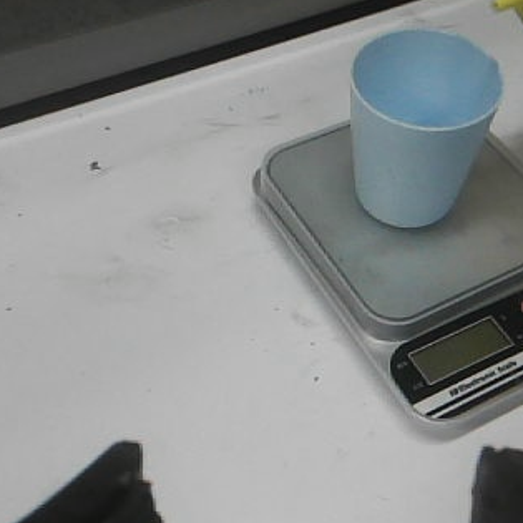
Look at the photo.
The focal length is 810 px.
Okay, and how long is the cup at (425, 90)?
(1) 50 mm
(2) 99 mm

(2)

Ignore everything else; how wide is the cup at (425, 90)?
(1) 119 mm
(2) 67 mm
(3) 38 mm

(2)

